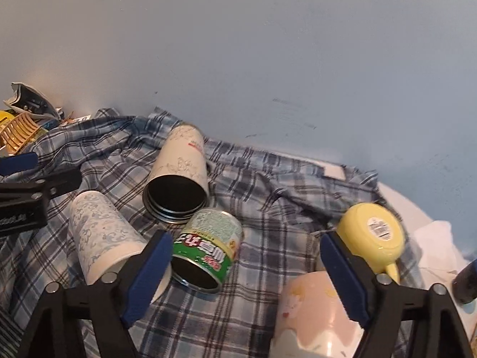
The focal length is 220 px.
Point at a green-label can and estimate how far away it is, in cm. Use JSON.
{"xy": [206, 248], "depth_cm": 18.9}
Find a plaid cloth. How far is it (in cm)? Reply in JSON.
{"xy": [200, 346], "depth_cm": 16.2}
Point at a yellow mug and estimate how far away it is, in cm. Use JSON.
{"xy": [369, 231], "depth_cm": 19.5}
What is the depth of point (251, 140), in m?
0.463
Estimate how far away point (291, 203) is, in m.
0.325
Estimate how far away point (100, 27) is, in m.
0.321
